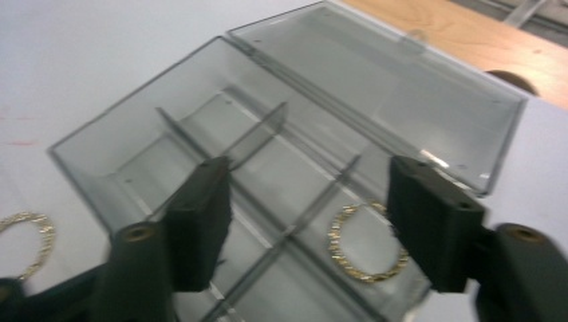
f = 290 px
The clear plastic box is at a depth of 21 cm.
